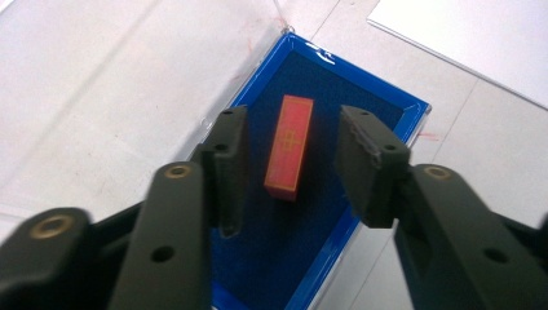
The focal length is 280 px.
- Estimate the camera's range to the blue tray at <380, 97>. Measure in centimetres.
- 13.9 cm
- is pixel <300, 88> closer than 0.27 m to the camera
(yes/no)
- Yes
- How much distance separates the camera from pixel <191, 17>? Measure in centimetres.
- 17.8 cm
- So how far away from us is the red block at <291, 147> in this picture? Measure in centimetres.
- 10.3 cm
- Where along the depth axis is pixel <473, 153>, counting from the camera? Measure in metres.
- 0.142 m
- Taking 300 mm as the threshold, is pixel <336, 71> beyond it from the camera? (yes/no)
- No
